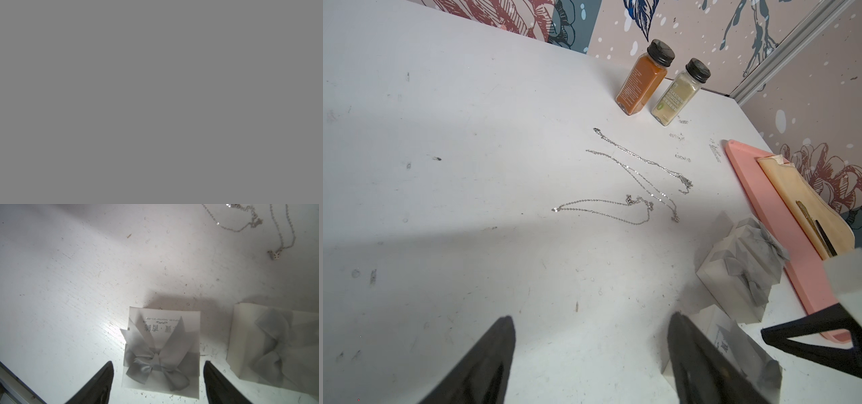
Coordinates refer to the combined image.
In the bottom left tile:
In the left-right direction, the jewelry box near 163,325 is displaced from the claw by 0.4cm to the right.
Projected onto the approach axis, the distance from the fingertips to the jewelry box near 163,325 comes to 2.8cm.
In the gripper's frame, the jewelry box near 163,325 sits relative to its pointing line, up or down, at 1.9cm up.
